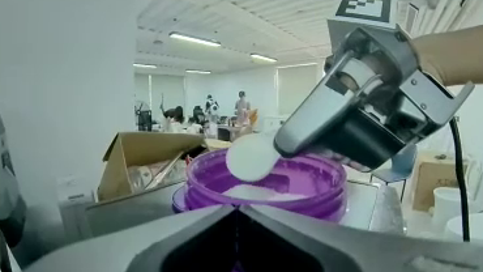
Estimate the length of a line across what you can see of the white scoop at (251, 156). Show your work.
Real size ~ 4.3 cm
Opposite edges: (242, 136), (261, 178)
Size in pixels = sqrt((261 - 242)**2 + (178 - 136)**2) = 46 px
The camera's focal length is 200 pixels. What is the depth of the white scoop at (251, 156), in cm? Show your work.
Distance = focal length * real size / size in pixels = 200 * 4.3 / 46 = 18.7 cm
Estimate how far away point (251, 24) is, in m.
3.336
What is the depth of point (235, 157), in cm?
17.8
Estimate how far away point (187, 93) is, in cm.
479.5
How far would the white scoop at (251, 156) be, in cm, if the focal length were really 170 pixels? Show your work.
Distance = focal length * real size / size in pixels = 170 * 4.3 / 46 = 15.9 cm
